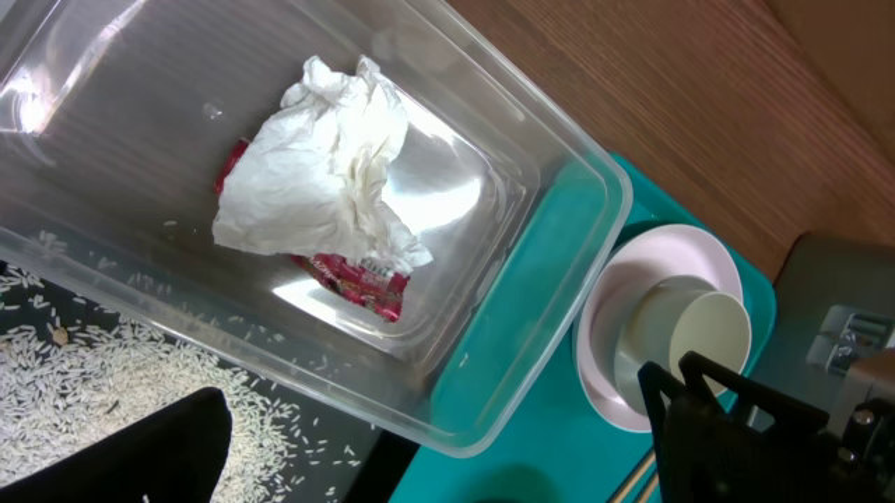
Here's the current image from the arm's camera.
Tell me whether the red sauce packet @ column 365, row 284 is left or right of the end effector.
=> left
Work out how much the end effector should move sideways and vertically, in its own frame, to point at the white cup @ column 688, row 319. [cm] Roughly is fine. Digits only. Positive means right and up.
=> [16, -10]
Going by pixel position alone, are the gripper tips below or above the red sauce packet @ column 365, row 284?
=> below
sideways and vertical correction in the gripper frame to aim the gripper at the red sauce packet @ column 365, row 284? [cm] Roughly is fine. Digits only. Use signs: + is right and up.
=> [-5, -7]
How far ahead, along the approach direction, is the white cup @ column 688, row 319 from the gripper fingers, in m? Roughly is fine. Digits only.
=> 0.19
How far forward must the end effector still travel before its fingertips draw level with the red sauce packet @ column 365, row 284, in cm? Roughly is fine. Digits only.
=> 17
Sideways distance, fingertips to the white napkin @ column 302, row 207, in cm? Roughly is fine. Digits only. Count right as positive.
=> -8
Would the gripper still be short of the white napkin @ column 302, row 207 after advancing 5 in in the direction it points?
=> yes
